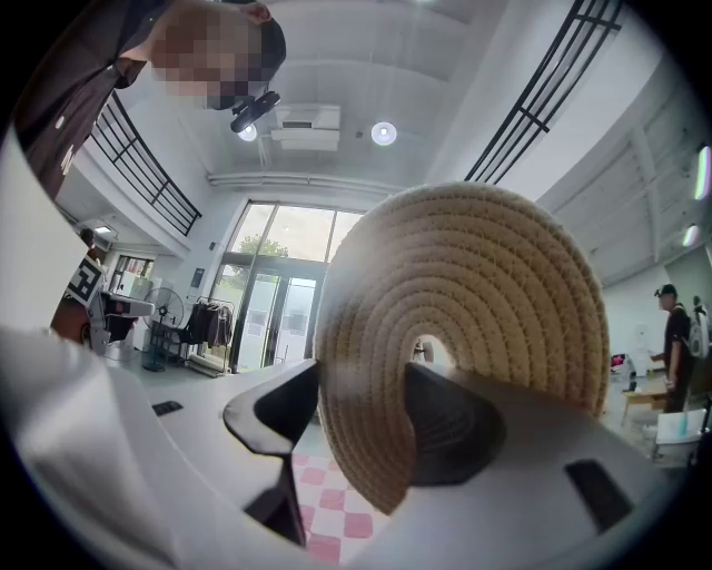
In camera coordinates, the surface at (296,182) has a depth of 12.3 ft.
The camera is separated from the surface at (432,179) by 11.6 ft.
The depth of the surface at (317,301) is 11.2 ft.
A string stretched from the surface at (317,301) to the surface at (297,185) would measure 10.0 ft.
From where the picture was taken, the surface at (366,194) is about 13.6 ft away.
The camera depth at the surface at (304,169) is 13.3 ft.
In camera coordinates, the surface at (408,139) has a depth of 11.3 ft.
